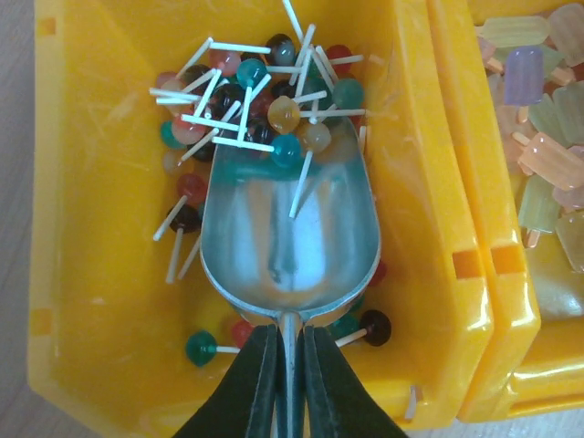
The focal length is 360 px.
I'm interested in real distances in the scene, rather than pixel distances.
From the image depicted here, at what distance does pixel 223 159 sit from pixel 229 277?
53mm

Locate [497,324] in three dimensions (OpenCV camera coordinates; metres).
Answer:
(0.053, 0.026, 0.089)

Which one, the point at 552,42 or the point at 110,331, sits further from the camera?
the point at 552,42

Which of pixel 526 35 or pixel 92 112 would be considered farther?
pixel 526 35

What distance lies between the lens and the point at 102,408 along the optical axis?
11.3 cm

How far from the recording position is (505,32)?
0.532 ft

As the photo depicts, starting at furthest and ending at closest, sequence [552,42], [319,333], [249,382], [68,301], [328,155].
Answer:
[552,42], [328,155], [68,301], [319,333], [249,382]

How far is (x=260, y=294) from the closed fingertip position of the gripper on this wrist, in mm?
19

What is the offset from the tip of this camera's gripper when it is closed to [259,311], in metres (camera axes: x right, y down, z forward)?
(-0.009, -0.010, 0.002)

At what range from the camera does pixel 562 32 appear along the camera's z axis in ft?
0.520

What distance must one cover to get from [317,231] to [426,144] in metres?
0.045

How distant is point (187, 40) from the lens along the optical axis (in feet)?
0.520

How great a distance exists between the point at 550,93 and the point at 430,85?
10.8 cm

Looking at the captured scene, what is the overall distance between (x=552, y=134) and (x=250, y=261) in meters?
0.153

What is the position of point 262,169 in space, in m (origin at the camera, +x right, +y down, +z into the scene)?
(-0.010, -0.020, 0.141)

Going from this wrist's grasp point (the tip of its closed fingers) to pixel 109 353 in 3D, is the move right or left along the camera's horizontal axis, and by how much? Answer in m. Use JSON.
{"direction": "left", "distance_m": 0.062}

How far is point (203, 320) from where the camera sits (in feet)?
0.546

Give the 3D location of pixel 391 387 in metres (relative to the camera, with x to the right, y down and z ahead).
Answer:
(0.034, 0.056, 0.119)

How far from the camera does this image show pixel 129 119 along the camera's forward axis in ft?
0.484

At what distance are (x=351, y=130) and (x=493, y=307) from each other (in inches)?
3.29

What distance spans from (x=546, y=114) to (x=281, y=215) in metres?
0.136

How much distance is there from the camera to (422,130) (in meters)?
0.096

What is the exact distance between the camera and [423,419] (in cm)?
11.8

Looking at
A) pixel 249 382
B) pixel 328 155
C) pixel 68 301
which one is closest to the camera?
pixel 249 382

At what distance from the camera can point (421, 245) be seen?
0.349ft

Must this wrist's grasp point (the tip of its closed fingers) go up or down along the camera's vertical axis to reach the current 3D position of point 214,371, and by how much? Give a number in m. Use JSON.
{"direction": "down", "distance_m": 0.030}

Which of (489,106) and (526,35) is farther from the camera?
(526,35)
